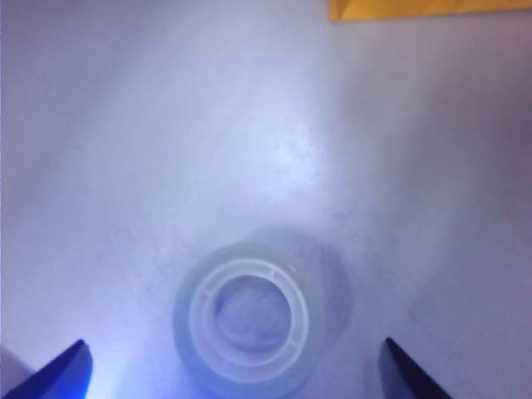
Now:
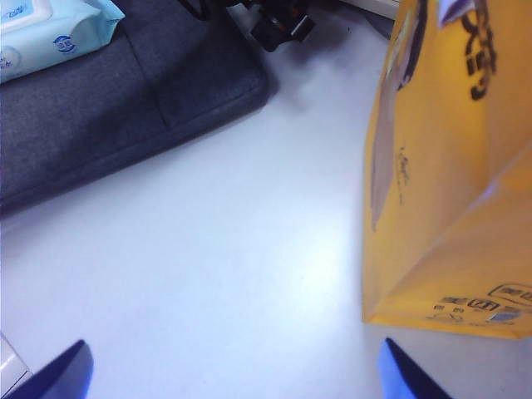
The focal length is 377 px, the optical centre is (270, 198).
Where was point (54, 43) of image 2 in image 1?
out of view
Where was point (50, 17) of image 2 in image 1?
out of view
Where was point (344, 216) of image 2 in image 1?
out of view
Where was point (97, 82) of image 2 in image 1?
out of view
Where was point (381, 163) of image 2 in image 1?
out of view
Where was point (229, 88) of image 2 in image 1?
out of view
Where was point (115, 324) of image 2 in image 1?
out of view
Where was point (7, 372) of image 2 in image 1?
out of view
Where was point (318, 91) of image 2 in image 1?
out of view
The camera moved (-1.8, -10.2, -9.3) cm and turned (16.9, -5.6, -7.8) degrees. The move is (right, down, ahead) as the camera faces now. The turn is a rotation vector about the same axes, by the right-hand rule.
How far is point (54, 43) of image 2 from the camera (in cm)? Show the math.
In image 1: out of view, so can't triangulate
Depth ≈ 34.9 cm
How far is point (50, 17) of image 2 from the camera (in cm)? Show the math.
In image 1: out of view, so can't triangulate
Depth ≈ 34.4 cm
